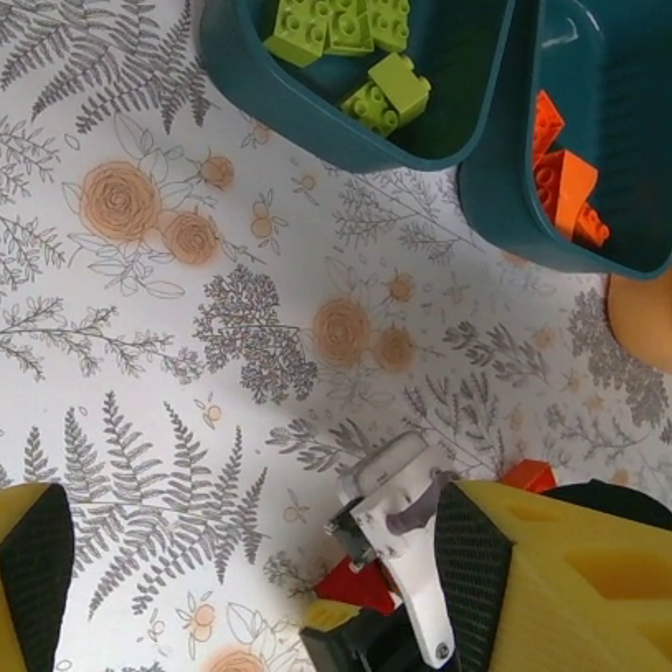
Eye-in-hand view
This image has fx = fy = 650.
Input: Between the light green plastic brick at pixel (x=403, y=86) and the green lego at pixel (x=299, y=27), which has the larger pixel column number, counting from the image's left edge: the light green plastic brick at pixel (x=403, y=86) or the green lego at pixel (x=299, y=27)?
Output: the light green plastic brick
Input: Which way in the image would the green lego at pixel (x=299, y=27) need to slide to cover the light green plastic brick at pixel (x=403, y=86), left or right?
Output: right
